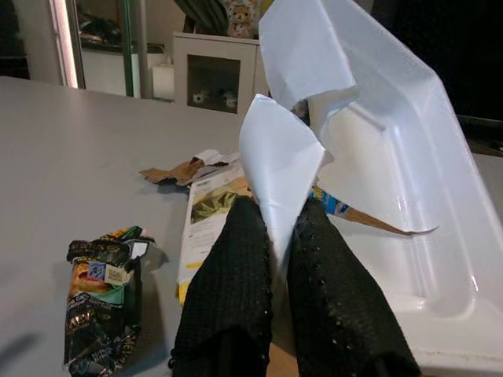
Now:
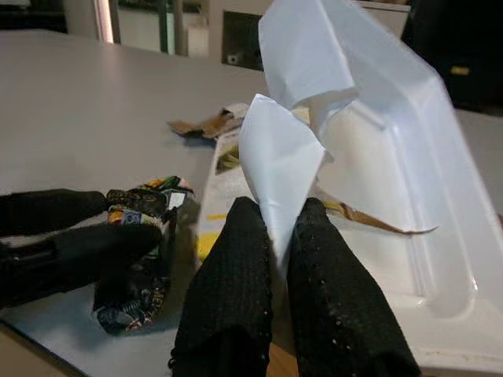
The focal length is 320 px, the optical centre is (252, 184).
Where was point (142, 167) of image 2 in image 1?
[110, 214]
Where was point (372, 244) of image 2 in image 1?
hidden
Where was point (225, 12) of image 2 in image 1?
[188, 56]
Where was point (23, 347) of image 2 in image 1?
out of view
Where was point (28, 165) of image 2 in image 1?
out of view
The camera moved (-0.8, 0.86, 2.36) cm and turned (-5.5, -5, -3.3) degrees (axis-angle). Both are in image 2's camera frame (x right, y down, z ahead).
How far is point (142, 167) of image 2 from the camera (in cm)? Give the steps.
In image 1: (110, 214)
Lens distortion: small
Without the rotation = (110, 214) rotated by (5.5, 5, 3.3) degrees = (142, 176)
Shift in y = 176 - 167 = 9 px, too small to triangulate
Depth by eye ≈ 32.1 cm
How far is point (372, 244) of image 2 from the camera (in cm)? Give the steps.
In image 1: hidden, so can't triangulate
Depth by eye ≈ 15.3 cm
